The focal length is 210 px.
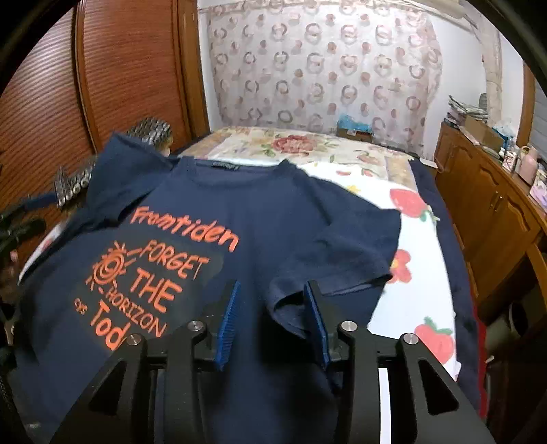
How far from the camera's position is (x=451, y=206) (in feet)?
4.038

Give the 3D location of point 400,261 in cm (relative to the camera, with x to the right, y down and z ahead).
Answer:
(13.9, 3.0, 20.2)

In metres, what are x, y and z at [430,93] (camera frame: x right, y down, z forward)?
(1.393, -1.239, 1.175)

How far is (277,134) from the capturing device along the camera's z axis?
129.6cm

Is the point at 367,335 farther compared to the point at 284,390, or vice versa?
the point at 284,390

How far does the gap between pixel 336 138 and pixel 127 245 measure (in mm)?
1339

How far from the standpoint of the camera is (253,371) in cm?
12.4

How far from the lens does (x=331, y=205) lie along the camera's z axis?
25.4 centimetres

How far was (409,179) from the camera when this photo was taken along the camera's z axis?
88.2 cm

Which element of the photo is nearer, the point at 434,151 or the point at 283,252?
the point at 283,252

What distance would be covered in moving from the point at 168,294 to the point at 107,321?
0.081 metres

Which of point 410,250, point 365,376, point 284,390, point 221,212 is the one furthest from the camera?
point 221,212

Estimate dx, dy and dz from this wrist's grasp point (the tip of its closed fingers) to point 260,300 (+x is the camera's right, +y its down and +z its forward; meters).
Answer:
(-0.011, 0.018, 0.042)

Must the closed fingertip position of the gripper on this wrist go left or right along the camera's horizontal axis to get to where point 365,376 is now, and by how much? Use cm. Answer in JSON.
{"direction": "right", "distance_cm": 2.7}

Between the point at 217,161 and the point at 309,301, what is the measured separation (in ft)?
1.172

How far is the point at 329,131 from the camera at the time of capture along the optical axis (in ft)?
6.091

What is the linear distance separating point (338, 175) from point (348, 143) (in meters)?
1.040

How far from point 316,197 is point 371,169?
2.745 feet

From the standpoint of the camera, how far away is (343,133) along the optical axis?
160.7 cm

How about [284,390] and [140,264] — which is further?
[140,264]

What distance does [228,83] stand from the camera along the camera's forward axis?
1.819 metres

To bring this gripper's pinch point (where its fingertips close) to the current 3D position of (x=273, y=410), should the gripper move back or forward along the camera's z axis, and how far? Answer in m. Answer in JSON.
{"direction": "back", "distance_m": 0.025}

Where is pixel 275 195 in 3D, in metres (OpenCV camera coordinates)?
(0.005, -0.052, 0.285)

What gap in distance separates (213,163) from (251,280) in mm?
278

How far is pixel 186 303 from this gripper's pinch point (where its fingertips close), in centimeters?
9.2

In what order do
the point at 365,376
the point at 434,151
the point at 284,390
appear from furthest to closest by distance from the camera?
the point at 434,151 → the point at 284,390 → the point at 365,376

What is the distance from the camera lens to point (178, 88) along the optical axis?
1.053 m
